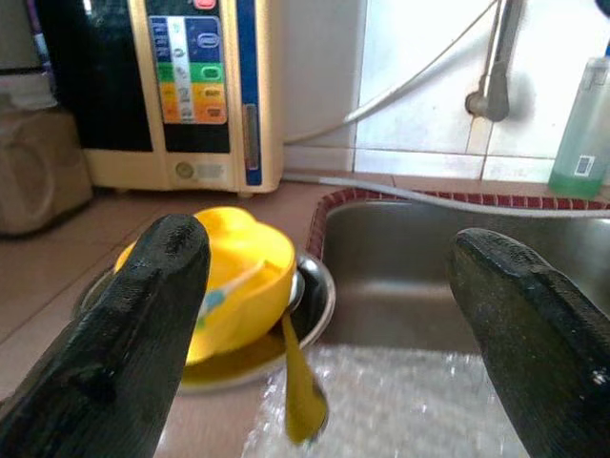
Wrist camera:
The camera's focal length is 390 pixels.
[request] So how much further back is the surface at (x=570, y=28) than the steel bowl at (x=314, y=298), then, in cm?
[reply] It's 22.4 centimeters deeper.
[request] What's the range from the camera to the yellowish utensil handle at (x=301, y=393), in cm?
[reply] Approximately 16.5 centimeters.
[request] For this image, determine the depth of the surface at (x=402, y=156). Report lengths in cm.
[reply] Depth: 58.2 centimeters.
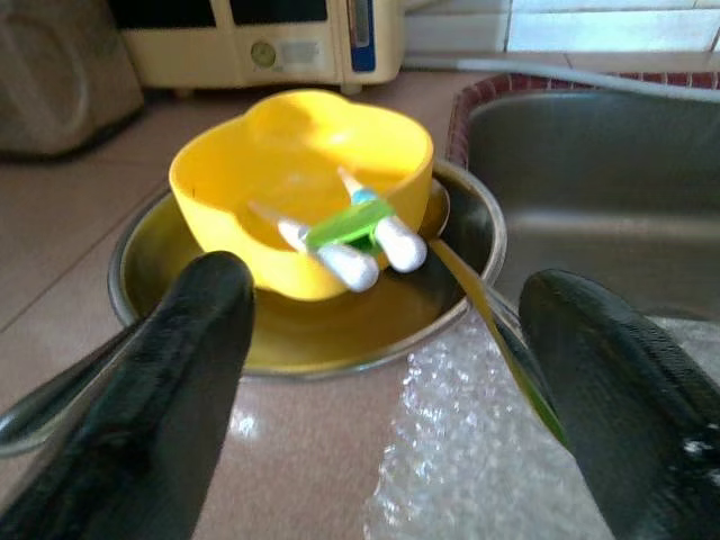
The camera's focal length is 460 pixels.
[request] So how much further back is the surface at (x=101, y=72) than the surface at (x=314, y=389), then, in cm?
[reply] It's 16.9 centimeters deeper.
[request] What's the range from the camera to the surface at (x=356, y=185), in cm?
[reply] Approximately 19.8 centimeters.
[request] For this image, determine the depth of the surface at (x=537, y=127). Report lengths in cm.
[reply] Depth: 42.2 centimeters.
